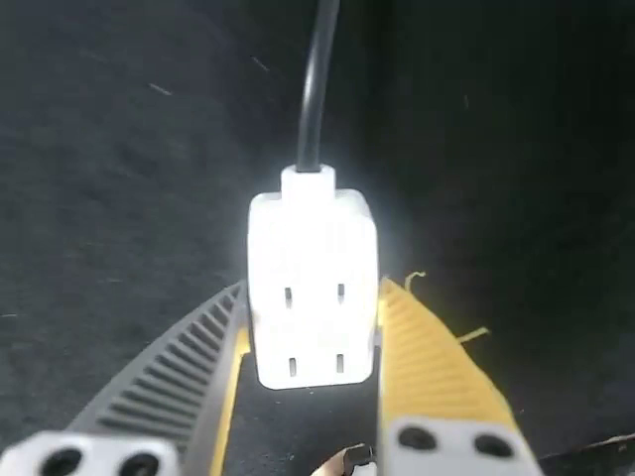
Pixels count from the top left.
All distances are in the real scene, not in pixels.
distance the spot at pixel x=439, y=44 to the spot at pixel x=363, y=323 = 0.08 metres
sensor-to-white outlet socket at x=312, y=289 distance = 0.12 metres
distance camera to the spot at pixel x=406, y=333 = 0.11 metres
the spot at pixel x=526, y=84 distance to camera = 0.13 metres
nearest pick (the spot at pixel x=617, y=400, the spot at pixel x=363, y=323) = the spot at pixel x=363, y=323
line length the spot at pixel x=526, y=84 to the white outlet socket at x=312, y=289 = 0.08 metres
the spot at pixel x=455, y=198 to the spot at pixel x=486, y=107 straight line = 0.03 metres
